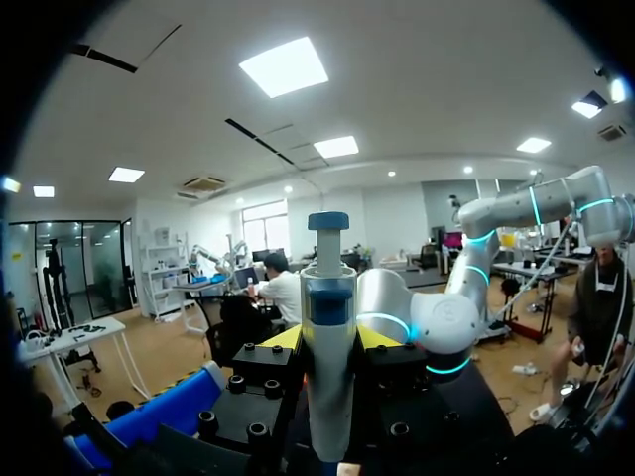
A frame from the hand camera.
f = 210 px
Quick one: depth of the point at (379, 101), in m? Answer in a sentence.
From where the picture was taken, the point at (379, 101) is about 1.85 m away.

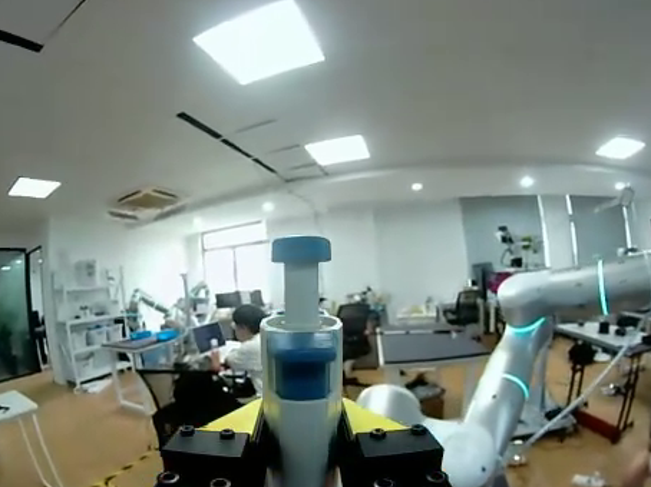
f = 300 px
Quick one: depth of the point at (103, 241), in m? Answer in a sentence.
From where the picture was taken, the point at (103, 241) is about 4.15 m away.

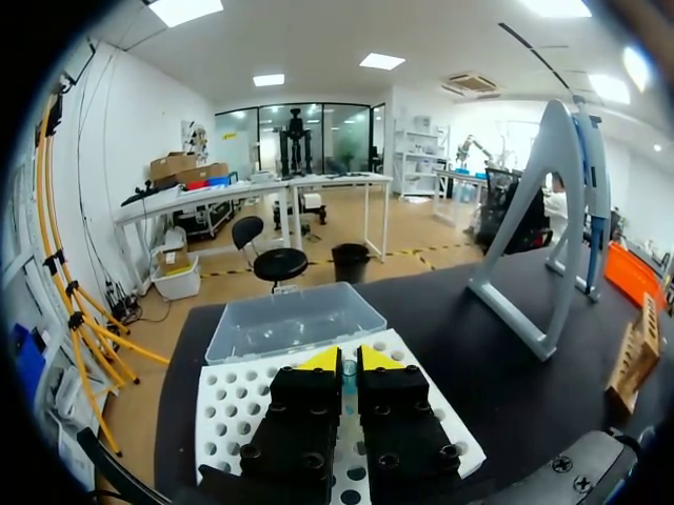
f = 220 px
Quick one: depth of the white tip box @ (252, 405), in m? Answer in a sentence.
From where the picture was taken, the white tip box @ (252, 405) is about 0.09 m away.

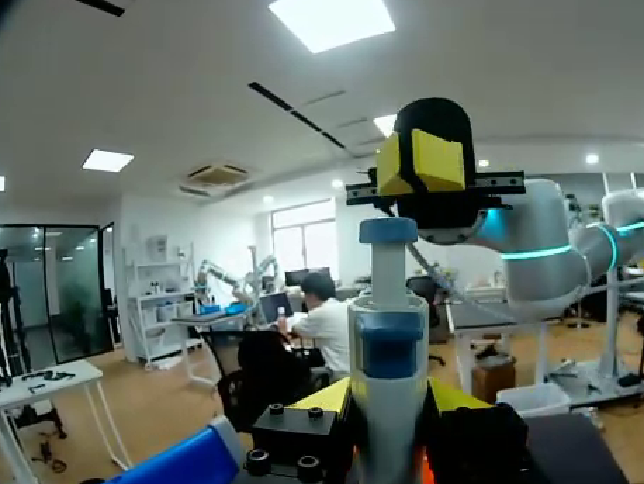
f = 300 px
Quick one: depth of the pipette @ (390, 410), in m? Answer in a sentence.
From where the picture was taken, the pipette @ (390, 410) is about 0.09 m away.

